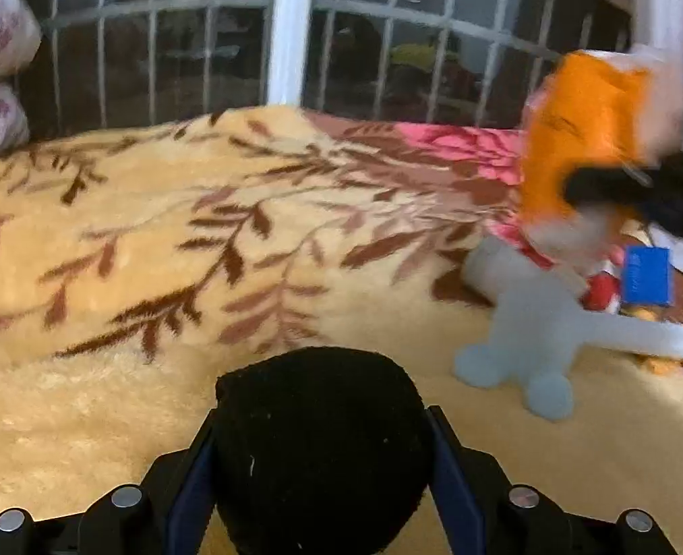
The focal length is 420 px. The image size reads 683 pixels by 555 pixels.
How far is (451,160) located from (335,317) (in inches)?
16.08

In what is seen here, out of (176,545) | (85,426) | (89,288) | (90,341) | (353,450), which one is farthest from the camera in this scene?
(89,288)

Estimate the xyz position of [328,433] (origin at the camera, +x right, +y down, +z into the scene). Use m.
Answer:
(-0.003, 0.034, 0.086)

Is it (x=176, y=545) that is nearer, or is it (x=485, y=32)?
(x=176, y=545)

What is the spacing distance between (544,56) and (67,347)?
0.940 meters

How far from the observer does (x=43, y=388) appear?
0.169 metres

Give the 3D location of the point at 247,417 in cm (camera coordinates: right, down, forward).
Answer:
(-2.1, 3.1, 8.8)

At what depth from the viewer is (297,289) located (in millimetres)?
297

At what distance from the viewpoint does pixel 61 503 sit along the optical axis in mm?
120

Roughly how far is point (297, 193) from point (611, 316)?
0.310 metres

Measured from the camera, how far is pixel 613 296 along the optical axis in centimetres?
30.4

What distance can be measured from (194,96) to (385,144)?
1.275 ft

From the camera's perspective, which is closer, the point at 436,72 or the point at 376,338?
the point at 376,338

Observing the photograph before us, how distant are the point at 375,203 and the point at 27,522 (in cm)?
40.5

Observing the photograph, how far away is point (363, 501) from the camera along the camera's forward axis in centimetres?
8.0

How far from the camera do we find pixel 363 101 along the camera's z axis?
2.491ft

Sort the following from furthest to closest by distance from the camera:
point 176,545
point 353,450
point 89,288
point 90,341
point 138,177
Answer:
point 138,177 → point 89,288 → point 90,341 → point 353,450 → point 176,545

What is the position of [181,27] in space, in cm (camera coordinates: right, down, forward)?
(-28.7, -46.9, 62.6)

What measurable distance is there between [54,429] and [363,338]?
0.616 feet

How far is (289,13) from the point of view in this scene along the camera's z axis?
1.714 ft

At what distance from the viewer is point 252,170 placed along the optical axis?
461 mm

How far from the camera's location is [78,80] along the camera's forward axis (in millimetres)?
637
